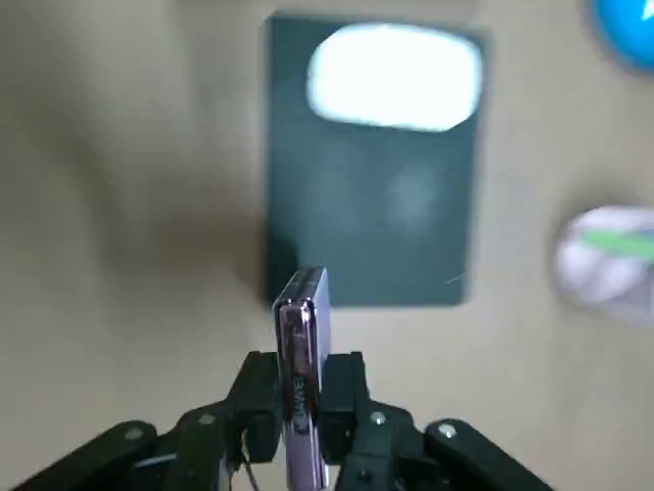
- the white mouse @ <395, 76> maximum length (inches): 4.9
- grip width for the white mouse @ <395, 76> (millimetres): 69
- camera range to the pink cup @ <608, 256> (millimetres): 300
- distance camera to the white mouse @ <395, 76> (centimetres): 27.0
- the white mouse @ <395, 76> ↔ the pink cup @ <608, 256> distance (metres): 0.211
